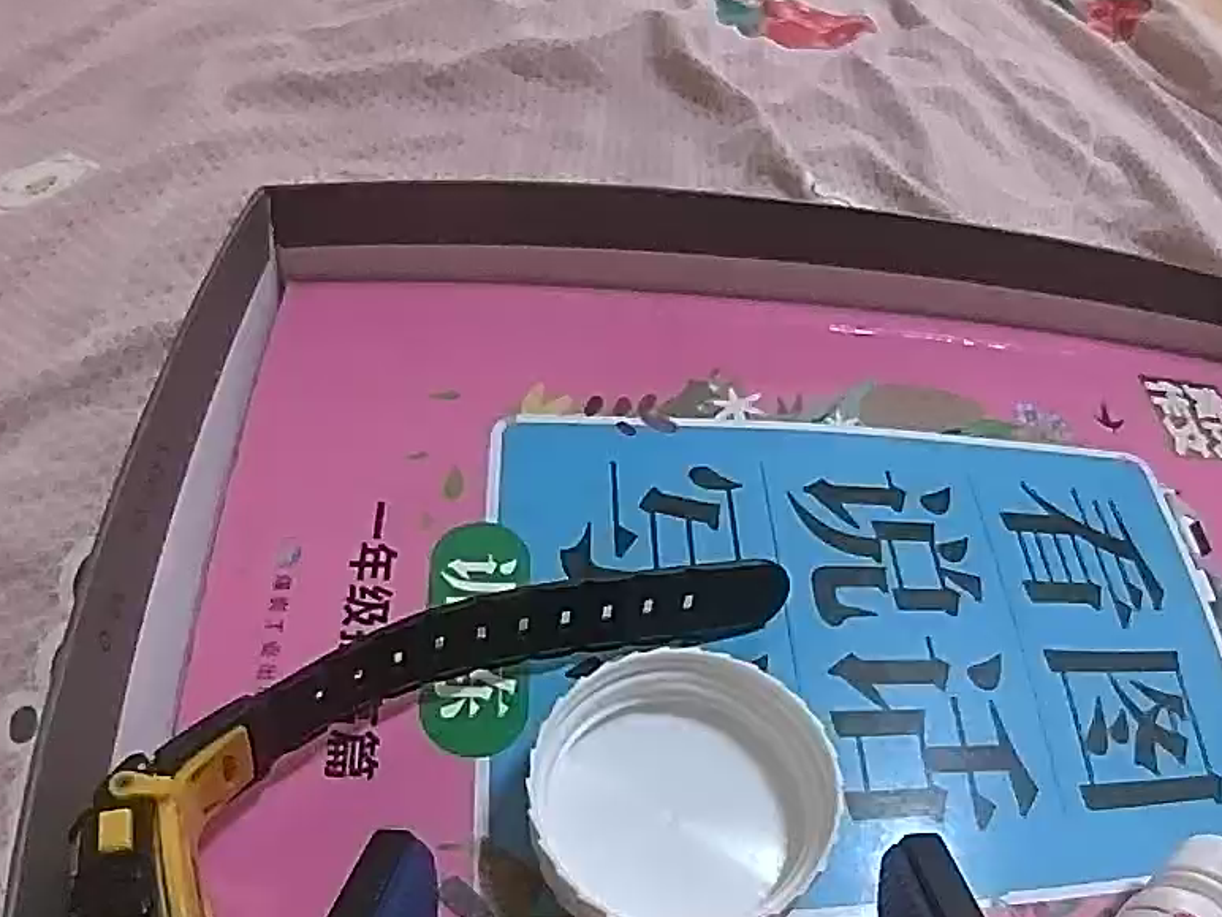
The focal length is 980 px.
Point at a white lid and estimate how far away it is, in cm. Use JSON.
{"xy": [678, 783], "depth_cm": 15.9}
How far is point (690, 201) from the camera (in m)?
0.230
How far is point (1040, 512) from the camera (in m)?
0.221
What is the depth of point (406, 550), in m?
0.192
